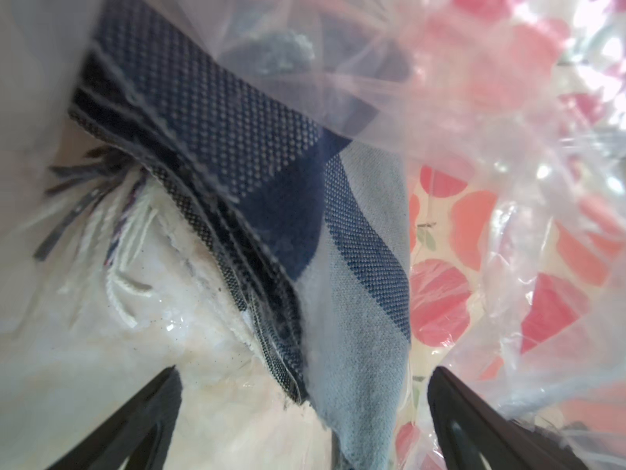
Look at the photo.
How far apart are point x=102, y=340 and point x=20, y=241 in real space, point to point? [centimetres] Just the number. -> 5.7
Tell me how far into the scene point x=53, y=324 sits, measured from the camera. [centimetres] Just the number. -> 11.2
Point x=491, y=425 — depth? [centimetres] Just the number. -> 6.9
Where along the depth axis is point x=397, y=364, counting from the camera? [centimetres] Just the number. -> 13.1
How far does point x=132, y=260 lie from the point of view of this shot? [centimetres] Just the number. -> 14.0
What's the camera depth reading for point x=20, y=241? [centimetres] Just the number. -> 10.0
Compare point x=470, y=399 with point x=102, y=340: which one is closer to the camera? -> point x=470, y=399
